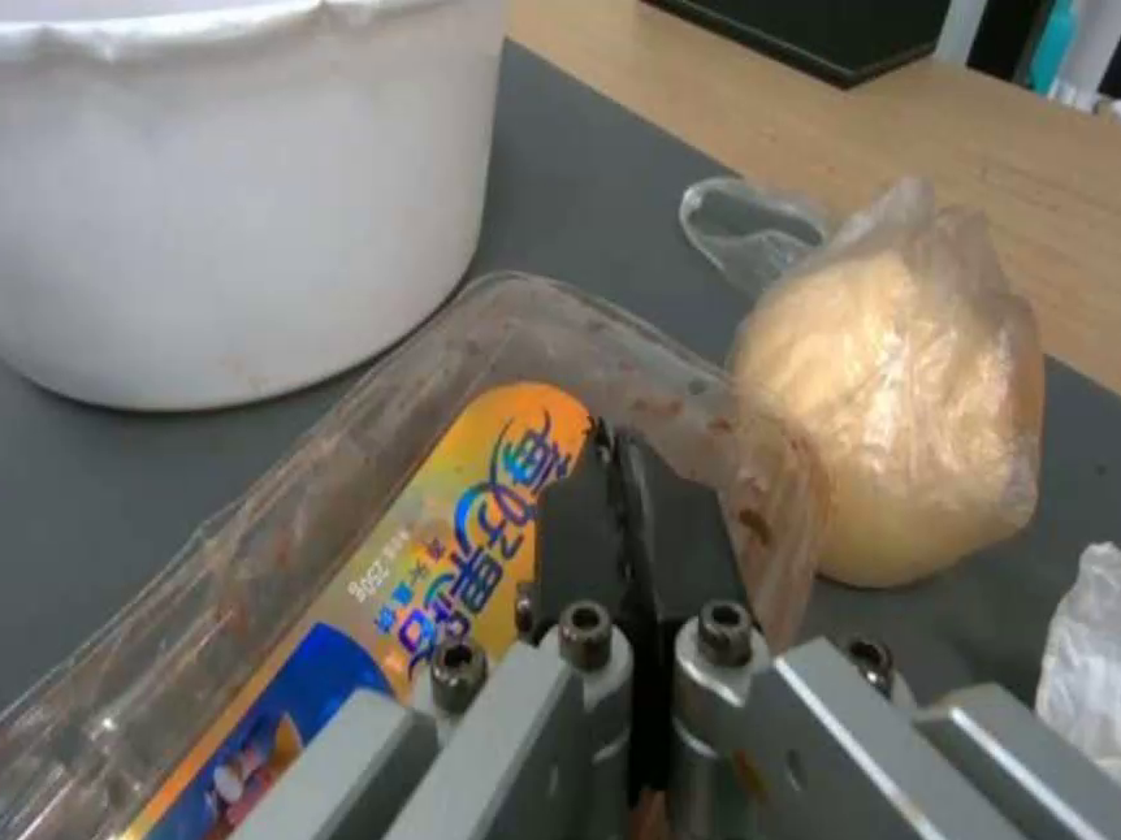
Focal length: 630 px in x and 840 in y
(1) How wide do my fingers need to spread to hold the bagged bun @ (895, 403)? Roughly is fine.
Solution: 6 centimetres.
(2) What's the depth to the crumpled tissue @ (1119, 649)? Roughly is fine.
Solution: 13 centimetres.
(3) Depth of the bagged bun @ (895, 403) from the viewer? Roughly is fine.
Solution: 15 centimetres.
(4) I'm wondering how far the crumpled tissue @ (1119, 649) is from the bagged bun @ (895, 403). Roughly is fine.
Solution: 6 centimetres.
